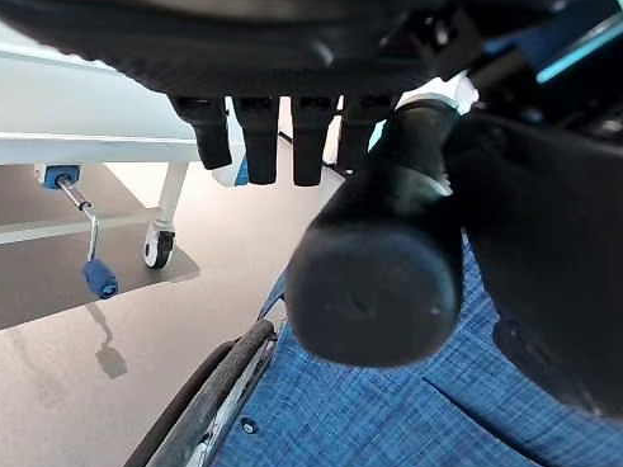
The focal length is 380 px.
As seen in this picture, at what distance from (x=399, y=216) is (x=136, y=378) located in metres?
0.81

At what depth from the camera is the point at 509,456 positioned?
223mm

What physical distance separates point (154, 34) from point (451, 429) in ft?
0.83

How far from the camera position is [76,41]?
56 millimetres

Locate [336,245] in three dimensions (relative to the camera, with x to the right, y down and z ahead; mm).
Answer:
(4, 2, 59)

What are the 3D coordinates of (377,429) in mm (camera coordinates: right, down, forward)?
(42, 126, 256)

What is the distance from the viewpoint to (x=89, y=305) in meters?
0.80

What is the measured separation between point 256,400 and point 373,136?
0.794ft

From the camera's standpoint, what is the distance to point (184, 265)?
1.01 meters

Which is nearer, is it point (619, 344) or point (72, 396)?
point (619, 344)

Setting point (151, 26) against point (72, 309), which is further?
point (72, 309)

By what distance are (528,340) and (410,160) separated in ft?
0.13

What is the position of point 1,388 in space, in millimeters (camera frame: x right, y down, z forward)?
(-513, 257, 632)

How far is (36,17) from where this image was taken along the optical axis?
0.05 m

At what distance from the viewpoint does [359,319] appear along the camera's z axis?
0.06m

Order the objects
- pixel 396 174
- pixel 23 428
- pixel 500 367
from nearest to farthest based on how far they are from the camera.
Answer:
1. pixel 396 174
2. pixel 500 367
3. pixel 23 428

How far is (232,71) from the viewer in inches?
2.62

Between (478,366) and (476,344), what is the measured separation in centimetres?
1.3

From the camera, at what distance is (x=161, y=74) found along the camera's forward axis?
69mm

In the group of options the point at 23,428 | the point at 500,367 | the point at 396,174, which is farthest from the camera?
the point at 23,428

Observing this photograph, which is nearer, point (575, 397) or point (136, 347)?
point (575, 397)

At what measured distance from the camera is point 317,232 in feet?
0.20

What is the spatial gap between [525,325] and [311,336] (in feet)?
0.12
